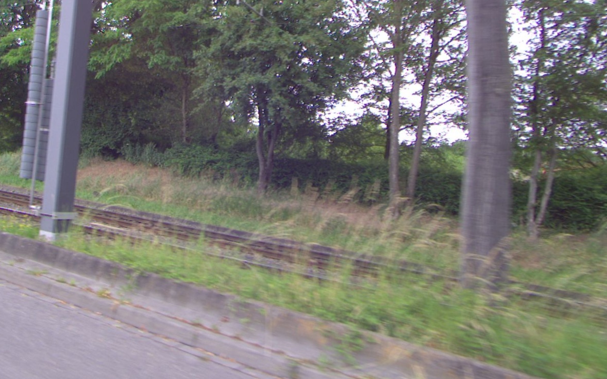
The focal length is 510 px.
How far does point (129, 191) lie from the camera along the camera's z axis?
743 inches

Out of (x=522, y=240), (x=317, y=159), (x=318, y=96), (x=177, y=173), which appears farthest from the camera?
(x=177, y=173)

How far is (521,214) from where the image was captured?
1791 cm

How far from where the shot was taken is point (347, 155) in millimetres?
22516

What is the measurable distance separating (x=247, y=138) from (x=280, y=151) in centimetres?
160

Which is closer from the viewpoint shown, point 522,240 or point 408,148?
point 522,240

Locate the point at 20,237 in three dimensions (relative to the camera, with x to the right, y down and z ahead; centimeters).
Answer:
(-374, 62, 627)

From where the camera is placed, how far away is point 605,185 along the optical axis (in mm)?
17300

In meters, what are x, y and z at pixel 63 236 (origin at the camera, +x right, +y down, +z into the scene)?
(-3.45, 0.66, 6.90)

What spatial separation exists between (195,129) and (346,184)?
767 centimetres

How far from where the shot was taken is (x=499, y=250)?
5110 mm

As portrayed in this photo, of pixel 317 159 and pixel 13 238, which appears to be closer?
pixel 13 238

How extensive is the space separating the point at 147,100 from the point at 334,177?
41.9 feet

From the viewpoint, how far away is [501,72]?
505 cm

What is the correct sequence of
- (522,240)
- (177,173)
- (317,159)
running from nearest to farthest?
(522,240) < (317,159) < (177,173)

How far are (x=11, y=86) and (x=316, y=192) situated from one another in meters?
24.5

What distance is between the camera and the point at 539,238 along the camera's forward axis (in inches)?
635

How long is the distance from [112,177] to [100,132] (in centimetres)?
634

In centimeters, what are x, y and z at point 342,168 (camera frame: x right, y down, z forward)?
(142, -76, 1969)

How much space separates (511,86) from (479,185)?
937 millimetres

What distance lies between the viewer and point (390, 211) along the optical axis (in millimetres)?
17506

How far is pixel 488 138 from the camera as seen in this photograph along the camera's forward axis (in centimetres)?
505

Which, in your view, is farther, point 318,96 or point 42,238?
point 318,96
